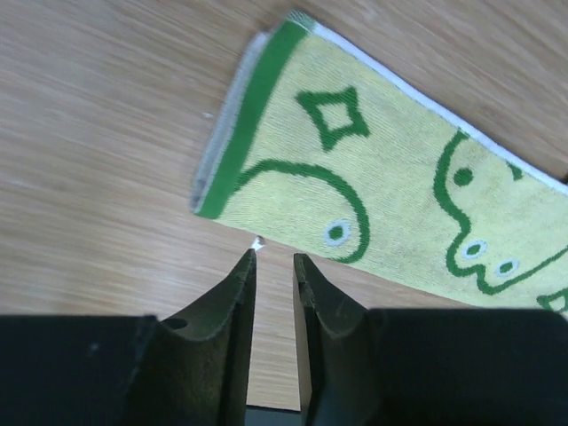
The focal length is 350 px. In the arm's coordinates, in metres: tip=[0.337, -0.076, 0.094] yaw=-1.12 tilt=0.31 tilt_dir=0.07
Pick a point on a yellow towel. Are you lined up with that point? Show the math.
Yellow towel: at (332, 160)
Spot straight below the gripper: (263, 181)
Gap right in the picture: about 0.042 m
Gap up in the picture: about 0.009 m
Picture right, in the arm's axes = (cos(yaw), sin(yaw)) = (cos(-1.12), sin(-1.12)) = (0.436, -0.900)
Picture up, in the arm's axes = (-sin(yaw), cos(yaw)) = (0.900, 0.436)
Move = gap right * picture right + gap up * picture up = 0.042 * (0.436, -0.900) + 0.009 * (0.900, 0.436) = (0.026, -0.034) m
New position = tip + move = (0.337, -0.076) + (0.026, -0.034) = (0.363, -0.110) m
Distance to move = sqrt(0.026^2 + (-0.034)^2) = 0.043 m
Lined up (within 0.02 m)? 0.043 >= 0.02, so no
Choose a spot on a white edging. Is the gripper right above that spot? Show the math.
White edging: at (320, 30)
Spot straight below the gripper: (263, 181)
Gap right in the picture: about 0.030 m
Gap up in the picture: about 0.079 m
Picture right, in the arm's axes = (cos(yaw), sin(yaw)) = (cos(-1.12), sin(-1.12)) = (0.436, -0.900)
Picture up, in the arm's axes = (-sin(yaw), cos(yaw)) = (0.900, 0.436)
Move = gap right * picture right + gap up * picture up = 0.030 * (0.436, -0.900) + 0.079 * (0.900, 0.436) = (0.084, 0.007) m
New position = tip + move = (0.337, -0.076) + (0.084, 0.007) = (0.421, -0.069) m
Distance to move = sqrt(0.084^2 + 0.007^2) = 0.084 m
Lined up (within 0.02 m)? 0.084 >= 0.02, so no
